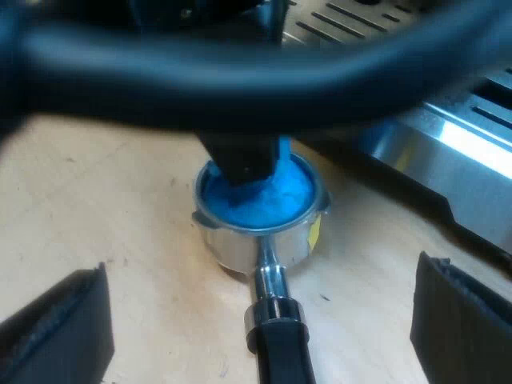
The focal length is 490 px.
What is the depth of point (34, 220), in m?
0.255
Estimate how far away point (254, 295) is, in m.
0.221
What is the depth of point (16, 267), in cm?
23.6
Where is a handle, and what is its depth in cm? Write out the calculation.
Location: (280, 340)
Edge pixels: (258, 357), (308, 349)
Size in pixels = sqrt((308 - 258)^2 + (357 - 349)^2) = 51 px
True size ≈ 2.1 cm
Distance from the camera = focal length * true size / size in pixels = 490 * 2.1 / 51 = 20.2 cm
